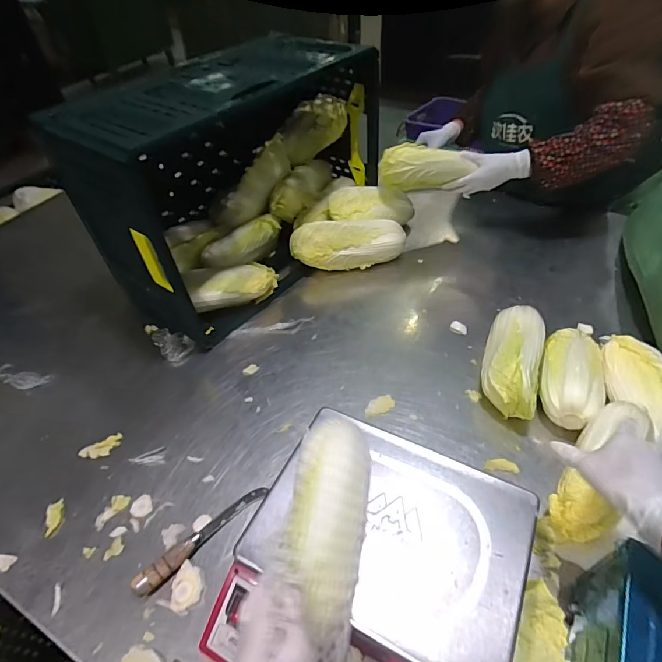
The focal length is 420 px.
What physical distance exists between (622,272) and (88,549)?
1.09 meters

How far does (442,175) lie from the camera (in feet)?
3.18

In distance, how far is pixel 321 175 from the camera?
1086 millimetres

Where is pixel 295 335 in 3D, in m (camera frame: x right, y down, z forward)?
(-0.072, 0.009, 0.845)

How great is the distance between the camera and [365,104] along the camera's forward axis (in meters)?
0.94

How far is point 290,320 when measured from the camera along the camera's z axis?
34.56 inches

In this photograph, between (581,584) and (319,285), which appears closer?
(581,584)

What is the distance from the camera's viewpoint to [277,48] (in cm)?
88.5

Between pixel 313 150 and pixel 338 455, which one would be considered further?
pixel 313 150

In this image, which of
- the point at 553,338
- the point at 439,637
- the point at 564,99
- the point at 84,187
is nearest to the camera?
the point at 439,637

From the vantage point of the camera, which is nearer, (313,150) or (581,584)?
(581,584)

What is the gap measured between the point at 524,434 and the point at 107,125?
0.82 m

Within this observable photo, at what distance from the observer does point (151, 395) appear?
30.88 inches

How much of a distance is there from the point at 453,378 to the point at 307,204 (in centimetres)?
54.5

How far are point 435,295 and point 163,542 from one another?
0.67m

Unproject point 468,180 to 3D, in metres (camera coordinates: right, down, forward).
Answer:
(0.322, -0.351, 0.983)

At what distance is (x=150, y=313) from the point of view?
2.889 ft

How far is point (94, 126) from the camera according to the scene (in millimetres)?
650

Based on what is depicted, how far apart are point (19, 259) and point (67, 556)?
2.985 ft

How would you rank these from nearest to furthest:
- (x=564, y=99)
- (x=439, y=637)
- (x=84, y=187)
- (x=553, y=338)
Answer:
(x=439, y=637)
(x=84, y=187)
(x=553, y=338)
(x=564, y=99)

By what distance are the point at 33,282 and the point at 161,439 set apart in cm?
67.8

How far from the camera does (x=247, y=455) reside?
66.9 centimetres

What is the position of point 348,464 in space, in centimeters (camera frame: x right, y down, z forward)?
(1.7, 13.5, 42.6)
